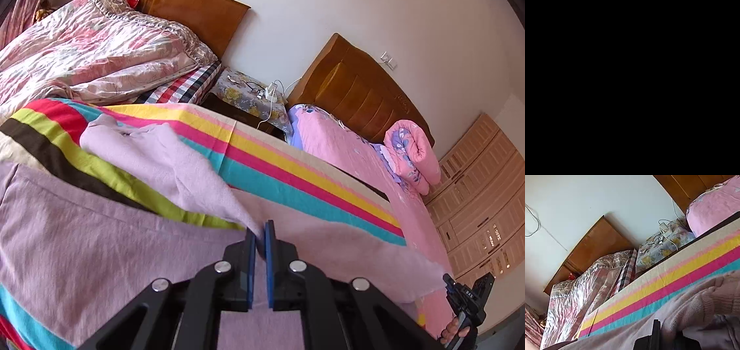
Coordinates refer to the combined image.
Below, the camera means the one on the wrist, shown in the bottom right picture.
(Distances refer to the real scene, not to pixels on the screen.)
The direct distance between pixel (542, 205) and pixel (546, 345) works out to 1.53 m.
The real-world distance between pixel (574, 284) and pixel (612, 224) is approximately 0.80 m.
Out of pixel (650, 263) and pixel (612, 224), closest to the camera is pixel (650, 263).
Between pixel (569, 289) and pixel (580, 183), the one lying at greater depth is pixel (569, 289).
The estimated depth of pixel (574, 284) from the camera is 1.85 m.
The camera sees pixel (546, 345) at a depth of 1.47 m.
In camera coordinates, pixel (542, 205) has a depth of 1.66 m.
